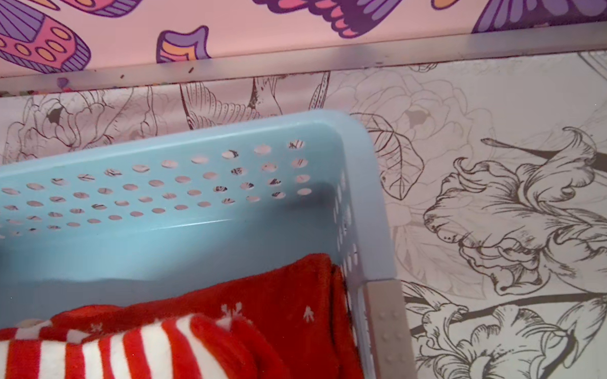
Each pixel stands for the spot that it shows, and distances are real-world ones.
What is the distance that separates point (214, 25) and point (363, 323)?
0.23 metres

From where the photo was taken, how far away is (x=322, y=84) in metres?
0.25

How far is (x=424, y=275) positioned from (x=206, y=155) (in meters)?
0.14

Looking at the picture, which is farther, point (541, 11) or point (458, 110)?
point (541, 11)

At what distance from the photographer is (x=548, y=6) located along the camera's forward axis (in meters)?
0.26

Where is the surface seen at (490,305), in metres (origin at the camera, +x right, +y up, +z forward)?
(0.097, -0.059, 0.194)

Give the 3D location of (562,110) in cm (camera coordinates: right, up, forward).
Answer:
(14.8, 4.1, 23.1)

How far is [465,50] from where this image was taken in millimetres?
264

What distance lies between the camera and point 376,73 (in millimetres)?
251

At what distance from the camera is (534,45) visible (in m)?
0.26

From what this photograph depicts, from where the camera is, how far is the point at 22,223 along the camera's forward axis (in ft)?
0.63

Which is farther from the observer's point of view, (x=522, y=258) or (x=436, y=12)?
(x=436, y=12)

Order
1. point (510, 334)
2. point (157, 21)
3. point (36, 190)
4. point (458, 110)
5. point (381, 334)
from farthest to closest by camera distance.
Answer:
point (157, 21) > point (458, 110) > point (510, 334) > point (36, 190) > point (381, 334)

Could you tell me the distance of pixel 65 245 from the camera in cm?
21.7

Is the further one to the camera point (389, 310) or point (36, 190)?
point (36, 190)

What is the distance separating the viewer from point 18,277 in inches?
8.31

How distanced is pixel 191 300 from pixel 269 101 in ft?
0.45

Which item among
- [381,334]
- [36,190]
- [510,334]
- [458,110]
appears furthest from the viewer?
[458,110]

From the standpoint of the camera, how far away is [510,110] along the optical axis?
9.19 inches

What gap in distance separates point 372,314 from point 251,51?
0.23m

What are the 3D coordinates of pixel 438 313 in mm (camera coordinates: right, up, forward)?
(71, -63, 193)

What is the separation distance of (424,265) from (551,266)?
6.2 centimetres

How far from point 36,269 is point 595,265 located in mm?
336
